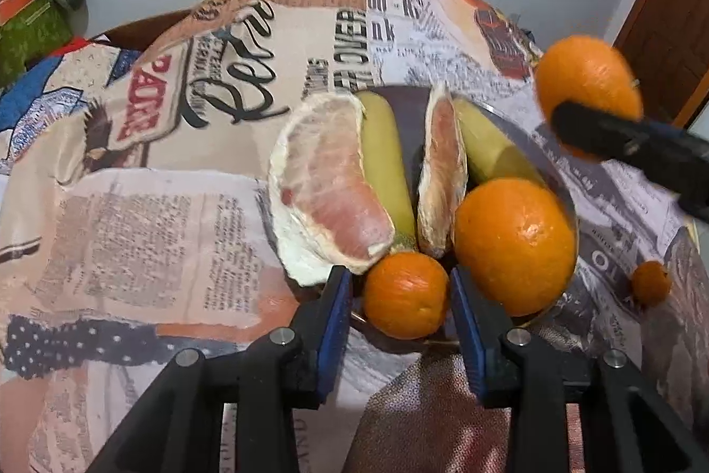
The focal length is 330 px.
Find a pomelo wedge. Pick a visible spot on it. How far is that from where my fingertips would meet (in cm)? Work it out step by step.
Where the fingertips would meet: pixel (403, 277), depth ≈ 13.1 cm
Pomelo wedge: pixel (330, 217), depth ≈ 14.0 cm
Forward = object depth - fingertip depth = 14.0 - 13.1 = 0.9 cm
Right of the fingertips ≈ -3.2 cm
Down from the fingertips ≈ -2.4 cm
Distance = sqrt(forward^2 + right^2 + down^2) = sqrt(0.9^2 + (-3.2)^2 + (-2.4)^2) = 4.1 cm
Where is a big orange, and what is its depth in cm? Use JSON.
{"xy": [513, 234], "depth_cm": 12.7}
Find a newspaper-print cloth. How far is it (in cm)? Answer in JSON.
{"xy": [135, 251], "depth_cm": 12.8}
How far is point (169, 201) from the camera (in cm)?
14.9
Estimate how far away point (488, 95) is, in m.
0.316
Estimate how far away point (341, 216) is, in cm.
14.0
